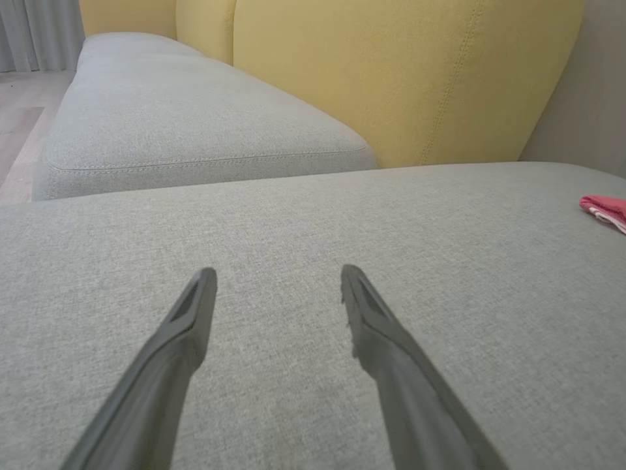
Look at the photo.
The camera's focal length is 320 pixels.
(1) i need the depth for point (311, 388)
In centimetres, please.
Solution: Looking through the camera, point (311, 388) is about 12.8 cm away.
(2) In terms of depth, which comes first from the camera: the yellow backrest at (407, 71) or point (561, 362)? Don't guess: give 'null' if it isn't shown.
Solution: Looking at the yellow backrest at (407, 71) and point (561, 362), what sits nearer the lens is point (561, 362).
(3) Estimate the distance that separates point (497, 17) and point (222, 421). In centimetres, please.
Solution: The distance of point (497, 17) from point (222, 421) is about 62.8 cm.
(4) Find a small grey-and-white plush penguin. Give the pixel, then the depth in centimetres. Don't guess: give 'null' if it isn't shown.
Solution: null
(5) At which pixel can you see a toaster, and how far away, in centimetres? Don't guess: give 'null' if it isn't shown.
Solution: null
